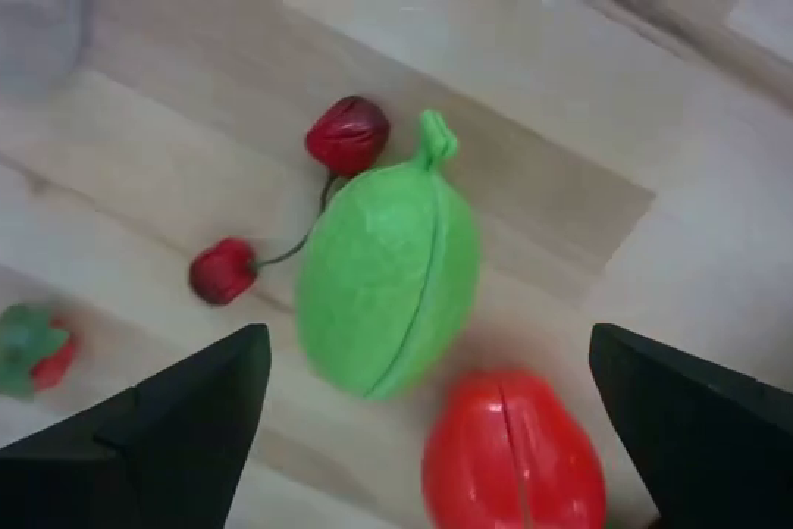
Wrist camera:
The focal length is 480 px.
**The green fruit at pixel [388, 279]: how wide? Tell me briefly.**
Around 4.7cm, I'd say.

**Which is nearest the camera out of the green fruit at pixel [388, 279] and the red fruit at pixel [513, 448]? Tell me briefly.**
The green fruit is closer to the camera.

